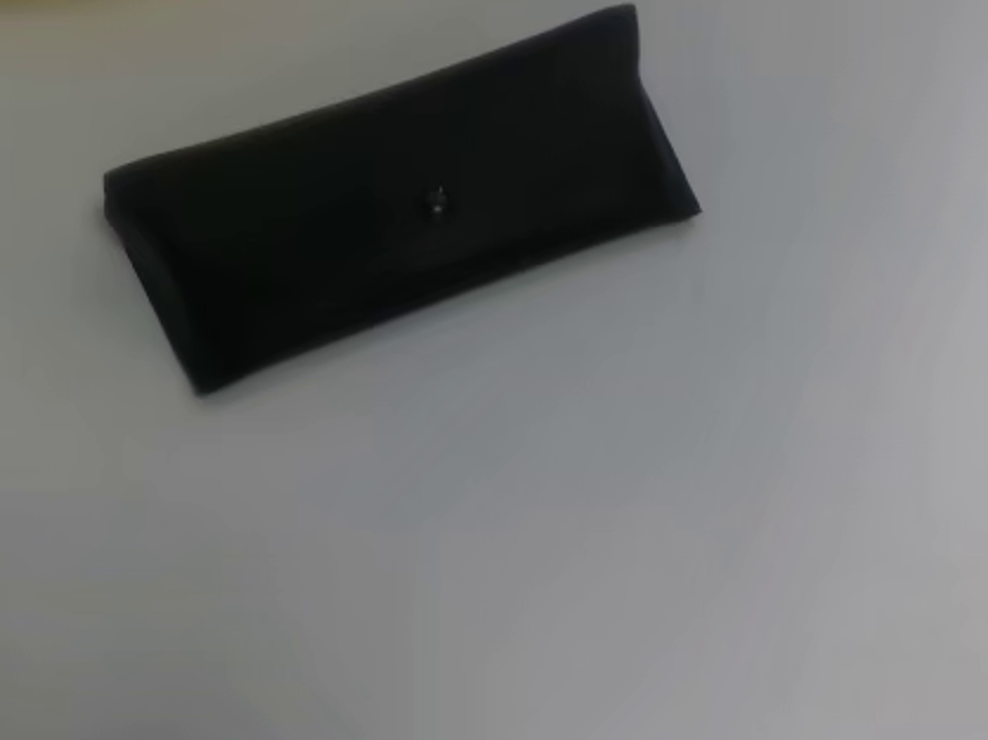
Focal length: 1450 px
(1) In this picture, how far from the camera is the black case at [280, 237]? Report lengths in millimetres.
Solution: 421 mm.
